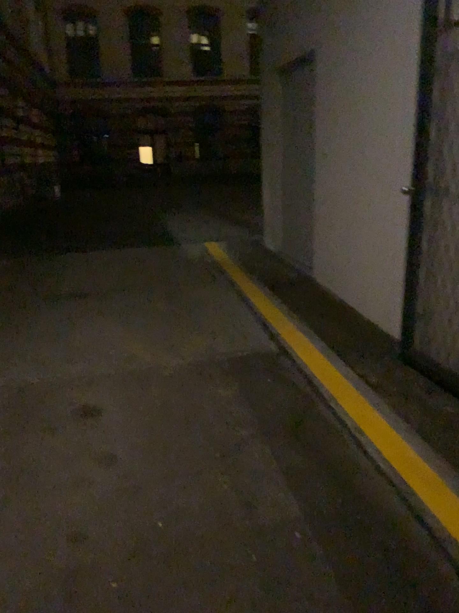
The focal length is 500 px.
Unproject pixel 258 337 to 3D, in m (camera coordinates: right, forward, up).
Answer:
(0.23, 3.95, -0.30)

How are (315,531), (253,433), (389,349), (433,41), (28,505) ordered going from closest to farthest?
(315,531) → (28,505) → (253,433) → (433,41) → (389,349)

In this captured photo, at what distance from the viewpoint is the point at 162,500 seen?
2203mm

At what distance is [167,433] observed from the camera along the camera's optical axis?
8.92 feet

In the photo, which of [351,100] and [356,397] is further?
[351,100]

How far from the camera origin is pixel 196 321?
433cm

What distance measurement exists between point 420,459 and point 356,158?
2.54m

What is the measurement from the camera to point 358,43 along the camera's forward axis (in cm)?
384

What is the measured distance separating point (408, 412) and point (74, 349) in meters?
2.45

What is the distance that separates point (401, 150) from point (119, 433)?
251cm

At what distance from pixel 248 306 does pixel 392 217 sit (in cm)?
155

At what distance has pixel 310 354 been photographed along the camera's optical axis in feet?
11.3

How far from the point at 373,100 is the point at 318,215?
1.44m

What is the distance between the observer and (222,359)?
3.61 m

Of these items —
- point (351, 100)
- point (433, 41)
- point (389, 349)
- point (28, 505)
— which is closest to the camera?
point (28, 505)

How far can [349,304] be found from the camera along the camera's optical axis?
4355 millimetres

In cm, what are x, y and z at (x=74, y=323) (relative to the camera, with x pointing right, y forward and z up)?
(-135, 441, -20)

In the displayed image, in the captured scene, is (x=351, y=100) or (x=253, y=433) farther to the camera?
(x=351, y=100)

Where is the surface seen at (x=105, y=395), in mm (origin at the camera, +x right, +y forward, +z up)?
(-772, 3162, -596)

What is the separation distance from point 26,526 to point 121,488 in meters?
0.41

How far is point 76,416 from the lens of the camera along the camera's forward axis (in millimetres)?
2918

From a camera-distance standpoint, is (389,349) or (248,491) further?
(389,349)

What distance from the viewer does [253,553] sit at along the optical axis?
1.90m
